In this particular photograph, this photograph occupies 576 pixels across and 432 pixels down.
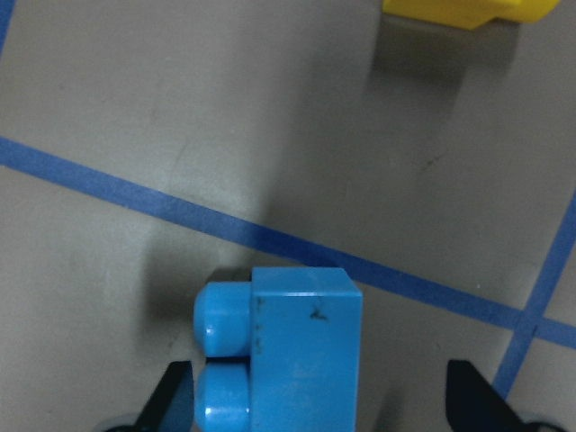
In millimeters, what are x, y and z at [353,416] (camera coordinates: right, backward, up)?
(22, -148, -71)

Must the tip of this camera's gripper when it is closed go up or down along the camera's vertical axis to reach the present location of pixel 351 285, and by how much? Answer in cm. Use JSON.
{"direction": "up", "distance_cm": 3.3}

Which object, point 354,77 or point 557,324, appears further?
point 557,324

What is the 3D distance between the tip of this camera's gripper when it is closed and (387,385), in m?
0.042

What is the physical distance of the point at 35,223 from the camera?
15.9cm

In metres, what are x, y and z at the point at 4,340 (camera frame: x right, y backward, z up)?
(-0.113, -0.165, -0.049)

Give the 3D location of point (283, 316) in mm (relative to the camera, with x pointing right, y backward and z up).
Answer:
(-2, -140, -33)

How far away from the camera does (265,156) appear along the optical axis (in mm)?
164

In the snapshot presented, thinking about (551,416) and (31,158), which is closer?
(31,158)

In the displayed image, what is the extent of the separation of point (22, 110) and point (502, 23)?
186 millimetres

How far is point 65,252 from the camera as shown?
162 millimetres

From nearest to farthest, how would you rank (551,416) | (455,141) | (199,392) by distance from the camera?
(199,392)
(455,141)
(551,416)

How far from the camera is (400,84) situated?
16.4cm

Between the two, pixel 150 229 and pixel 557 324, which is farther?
pixel 557 324

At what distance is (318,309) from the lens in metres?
0.141

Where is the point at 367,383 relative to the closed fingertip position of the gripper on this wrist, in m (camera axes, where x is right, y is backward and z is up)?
(0.021, -0.022, -0.015)

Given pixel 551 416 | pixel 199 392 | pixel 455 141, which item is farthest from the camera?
pixel 551 416

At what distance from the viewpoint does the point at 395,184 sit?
17.0 centimetres

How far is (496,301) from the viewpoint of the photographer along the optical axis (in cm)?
18.3

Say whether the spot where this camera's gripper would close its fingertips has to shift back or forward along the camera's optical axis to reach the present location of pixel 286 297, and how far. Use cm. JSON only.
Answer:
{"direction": "back", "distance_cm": 2.1}

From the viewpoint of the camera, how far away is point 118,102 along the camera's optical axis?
0.509 feet

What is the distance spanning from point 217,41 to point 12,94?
0.077 meters

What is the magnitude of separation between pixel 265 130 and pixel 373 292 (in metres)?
0.080

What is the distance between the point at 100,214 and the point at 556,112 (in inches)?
7.41

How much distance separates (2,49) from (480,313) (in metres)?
0.215

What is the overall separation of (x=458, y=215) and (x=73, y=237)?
15.5 centimetres

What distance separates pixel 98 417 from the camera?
173 mm
